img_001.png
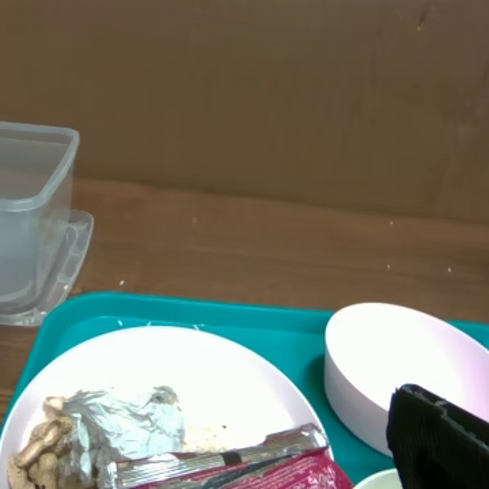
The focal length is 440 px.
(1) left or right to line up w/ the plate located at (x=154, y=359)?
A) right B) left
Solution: B
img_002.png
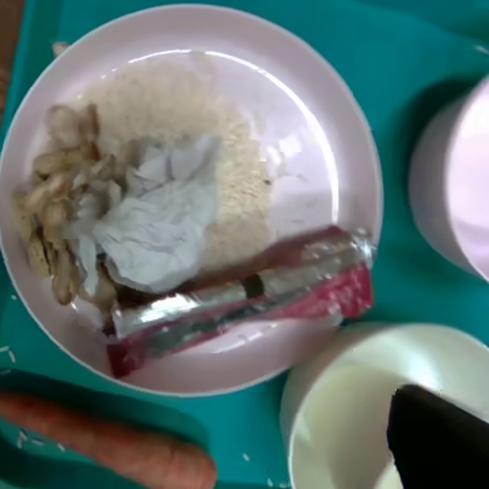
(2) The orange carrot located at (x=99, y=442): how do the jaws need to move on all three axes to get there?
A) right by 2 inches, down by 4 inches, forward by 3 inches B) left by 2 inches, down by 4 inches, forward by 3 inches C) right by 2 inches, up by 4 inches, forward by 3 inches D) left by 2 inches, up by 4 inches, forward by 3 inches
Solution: B
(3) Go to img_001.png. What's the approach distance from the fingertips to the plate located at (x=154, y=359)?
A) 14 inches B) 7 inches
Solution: B
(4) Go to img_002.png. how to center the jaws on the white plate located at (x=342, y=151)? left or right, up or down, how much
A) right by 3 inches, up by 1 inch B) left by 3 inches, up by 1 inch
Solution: A
